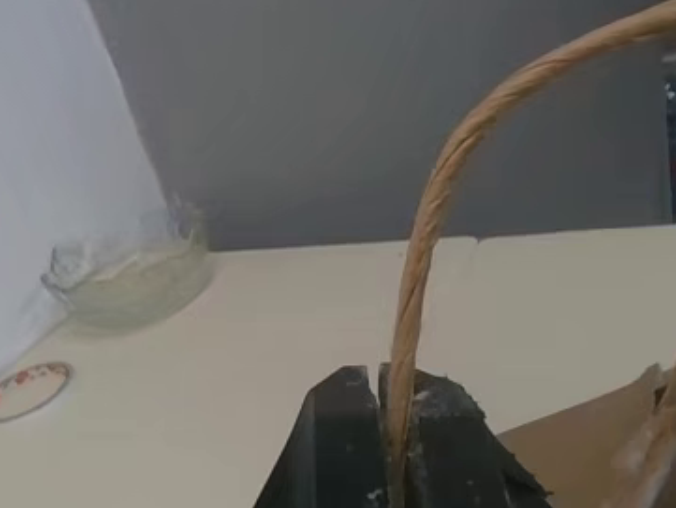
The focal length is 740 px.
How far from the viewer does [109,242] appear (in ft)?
2.671

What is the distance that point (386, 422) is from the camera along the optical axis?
0.077 metres

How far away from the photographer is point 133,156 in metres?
0.890

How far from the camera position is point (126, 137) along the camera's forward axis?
879mm

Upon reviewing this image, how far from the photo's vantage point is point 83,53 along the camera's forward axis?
82.6cm

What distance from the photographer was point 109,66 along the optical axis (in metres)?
0.863

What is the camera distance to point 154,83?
0.858 m

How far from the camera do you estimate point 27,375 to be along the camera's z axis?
25.51 inches

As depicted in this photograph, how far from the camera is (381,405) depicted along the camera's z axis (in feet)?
0.261
